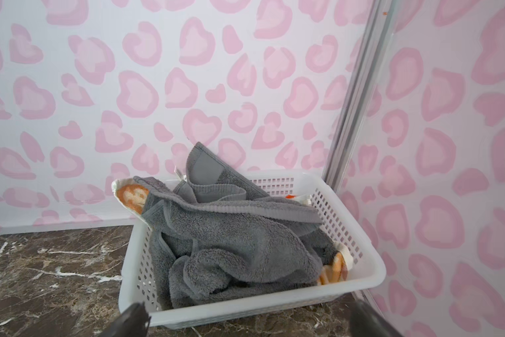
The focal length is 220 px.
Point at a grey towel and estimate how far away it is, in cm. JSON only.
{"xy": [232, 248], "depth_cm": 29.9}
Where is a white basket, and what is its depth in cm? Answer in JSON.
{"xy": [283, 182], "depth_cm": 49.1}
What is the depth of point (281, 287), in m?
0.289
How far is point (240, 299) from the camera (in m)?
0.261
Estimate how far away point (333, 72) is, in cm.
41.7
